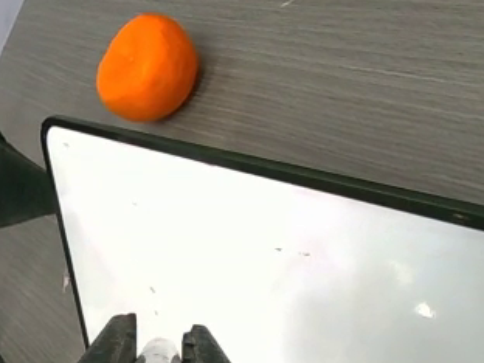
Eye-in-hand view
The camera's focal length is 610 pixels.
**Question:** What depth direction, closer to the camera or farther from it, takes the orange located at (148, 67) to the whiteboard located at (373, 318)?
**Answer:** closer

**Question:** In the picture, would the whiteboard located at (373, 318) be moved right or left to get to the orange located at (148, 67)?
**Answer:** left

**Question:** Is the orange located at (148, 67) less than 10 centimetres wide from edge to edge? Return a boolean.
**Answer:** true

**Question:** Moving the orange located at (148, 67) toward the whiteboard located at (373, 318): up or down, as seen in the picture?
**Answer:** down

